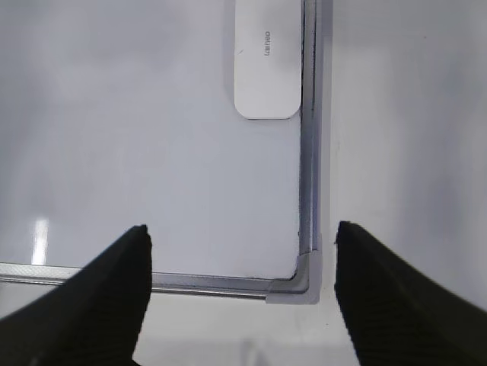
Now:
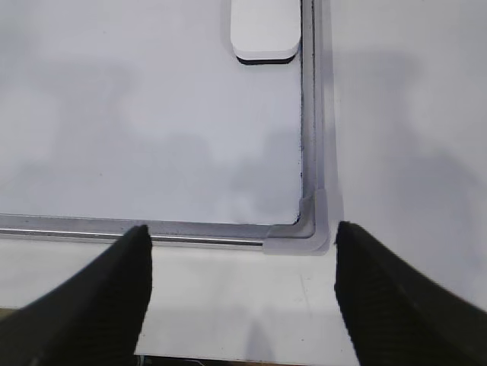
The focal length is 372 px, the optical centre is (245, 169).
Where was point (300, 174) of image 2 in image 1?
[298, 233]
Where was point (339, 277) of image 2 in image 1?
on the gripper
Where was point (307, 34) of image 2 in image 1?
[307, 89]
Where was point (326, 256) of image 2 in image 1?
[319, 304]
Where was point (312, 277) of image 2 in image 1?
[305, 319]
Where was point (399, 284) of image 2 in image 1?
on the gripper
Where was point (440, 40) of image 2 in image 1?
[433, 92]
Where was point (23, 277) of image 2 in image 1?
hidden
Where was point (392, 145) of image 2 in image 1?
[378, 202]
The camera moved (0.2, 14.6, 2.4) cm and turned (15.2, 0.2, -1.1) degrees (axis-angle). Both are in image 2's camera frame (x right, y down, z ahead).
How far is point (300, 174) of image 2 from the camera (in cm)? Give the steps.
Match in image 1: (298, 233)
Lens distortion: small
Without the rotation = (298, 233) rotated by (-15.2, -0.2, 1.1) degrees = (299, 343)
Parallax in y = 343 - 174 = 169 px
Pixels from centre = 343 - 169 = 174 px
Depth = (focal length · move down - pixels from centre · move ahead) / parallax = (372 · 14.6 - 174 · 2.4) / 169 = (5431.2 - 417.6) / 169 = 5013.6 / 169 = 29.7 cm
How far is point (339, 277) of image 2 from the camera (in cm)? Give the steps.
Match in image 1: it moves with the camera, so can't triangulate
Estimated depth ≈ 11.6 cm
